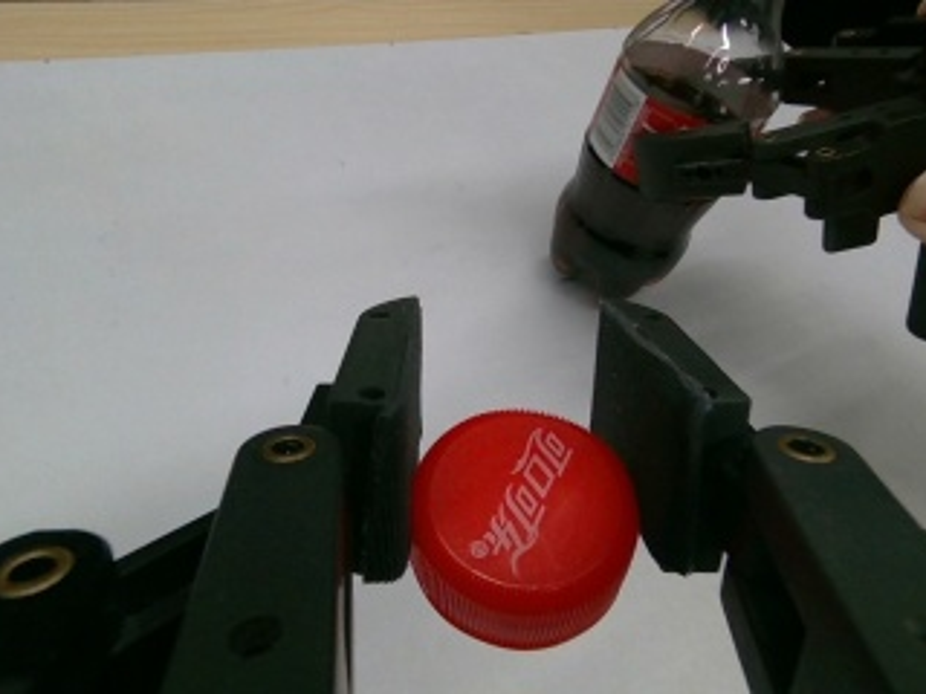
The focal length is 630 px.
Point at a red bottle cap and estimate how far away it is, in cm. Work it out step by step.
Pixel: (525, 524)
Edges: (525, 412), (525, 649)
Size in the image = 649 - 412 = 237 px
Real size: about 3.2 cm
Depth = focal length * real size / size in the image = 630 * 3.2 / 237 = 8.5 cm
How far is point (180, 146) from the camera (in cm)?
30.4
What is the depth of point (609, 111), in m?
0.244
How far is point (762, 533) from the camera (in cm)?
7.1
